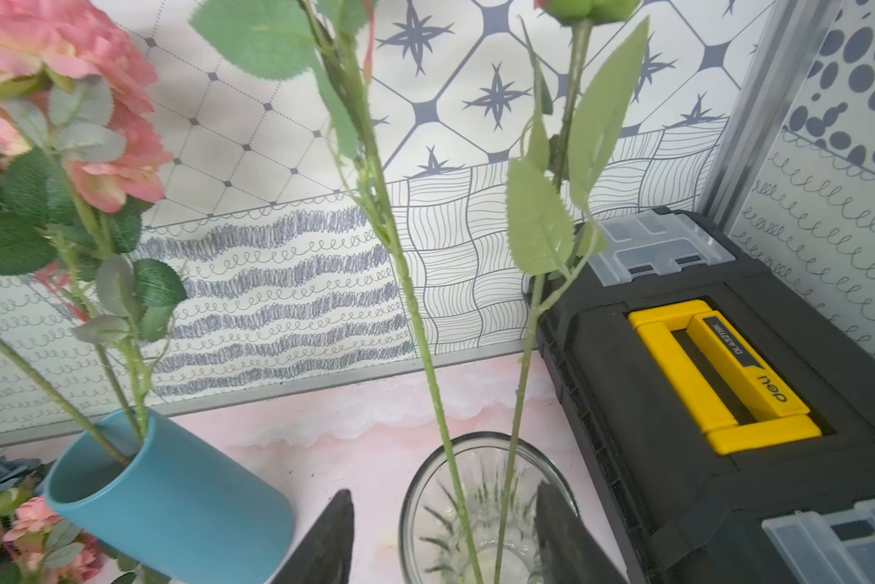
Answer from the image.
Query: Were the blue vase exchanged with an item placed at the very middle of the picture, in which direction, right or left, would the blue vase be carried?
[A] right [B] left
Result: A
Query: If you pull the blue vase toward the centre of the photo, on which side of it are you, left or right?
[A] right [B] left
Result: A
Query: If a waterline drawn on the image rose steadily from its bottom edge, which of the pink flower at (127,177) or the blue vase would it reach last?
[A] the pink flower [B] the blue vase
Result: A
